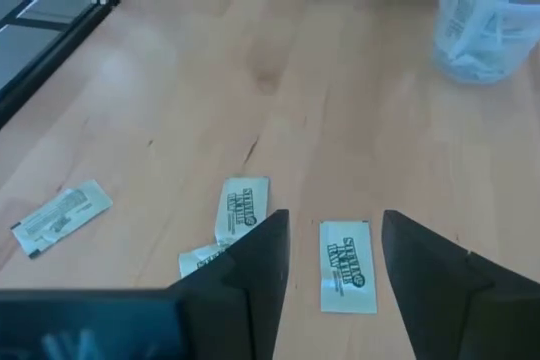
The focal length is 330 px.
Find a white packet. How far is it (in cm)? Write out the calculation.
Location: (348, 279)
Endpoints: (347, 221), (349, 312)
Size in the image = sqrt((349 - 347)^2 + (312 - 221)^2) = 91 px
Real size: about 6.1 cm
Depth = focal length * real size / size in the image = 330 * 6.1 / 91 = 22.1 cm
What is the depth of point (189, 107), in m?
0.300
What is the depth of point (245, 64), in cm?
33.1
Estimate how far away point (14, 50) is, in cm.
35.8
